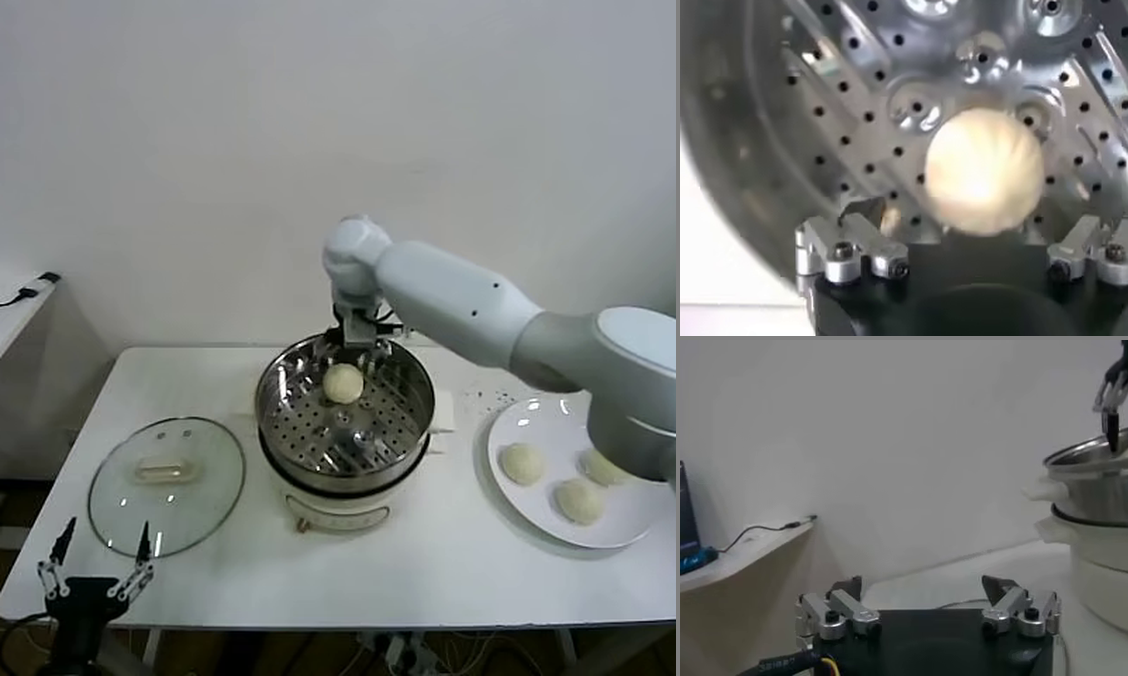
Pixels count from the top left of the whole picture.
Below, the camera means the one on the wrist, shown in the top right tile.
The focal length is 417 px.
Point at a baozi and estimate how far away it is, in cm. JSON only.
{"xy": [983, 171], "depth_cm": 23.3}
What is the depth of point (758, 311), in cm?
47.3
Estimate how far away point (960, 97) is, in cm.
26.4
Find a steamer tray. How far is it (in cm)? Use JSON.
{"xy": [1105, 64], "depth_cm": 25.9}
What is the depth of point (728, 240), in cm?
45.6
